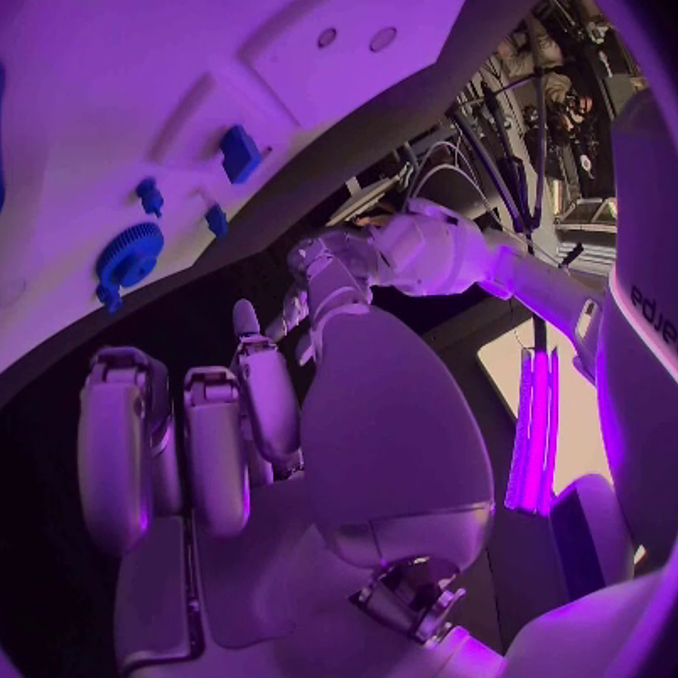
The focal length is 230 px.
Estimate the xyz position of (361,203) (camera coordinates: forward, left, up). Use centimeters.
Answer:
(153.2, -17.8, 77.8)

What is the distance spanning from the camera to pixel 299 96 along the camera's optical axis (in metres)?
0.124

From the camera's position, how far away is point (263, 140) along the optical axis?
145 mm

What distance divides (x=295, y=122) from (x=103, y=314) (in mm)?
279

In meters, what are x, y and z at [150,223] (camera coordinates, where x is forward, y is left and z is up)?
(0.128, 0.143, 0.074)

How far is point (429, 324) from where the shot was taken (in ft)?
11.007

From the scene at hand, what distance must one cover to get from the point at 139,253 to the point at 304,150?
19.7 centimetres

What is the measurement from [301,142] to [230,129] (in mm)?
110

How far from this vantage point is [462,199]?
1.196m

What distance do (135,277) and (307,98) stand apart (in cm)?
17.7

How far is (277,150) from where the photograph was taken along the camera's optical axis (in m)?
0.176

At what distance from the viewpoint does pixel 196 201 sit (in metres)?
0.161

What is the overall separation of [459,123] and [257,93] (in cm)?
60.7

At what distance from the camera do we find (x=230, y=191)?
192 mm

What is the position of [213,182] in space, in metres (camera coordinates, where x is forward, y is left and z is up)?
(0.157, 0.103, 0.108)

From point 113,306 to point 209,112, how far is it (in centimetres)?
15.9

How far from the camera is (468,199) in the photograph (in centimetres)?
117.9

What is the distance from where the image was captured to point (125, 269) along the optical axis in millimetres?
120
